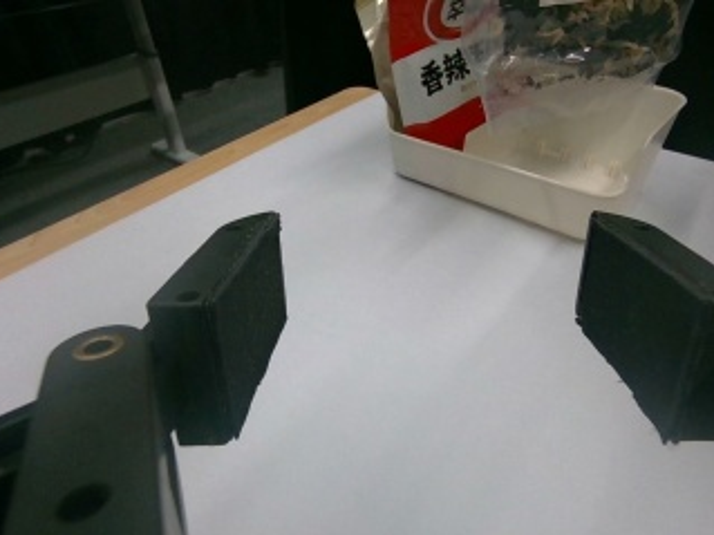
Find the depth of the spot at 95,303. Report lengths in cm. Return JSON.
Answer: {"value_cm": 36}
between the spot at 61,106 and the spot at 139,104 which is further from camera
Return JSON.
Answer: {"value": "spot at 139,104"}
Give me the range from the camera to the spot at 674,202. Report lengths in cm. Return JSON.
Answer: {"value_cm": 43}
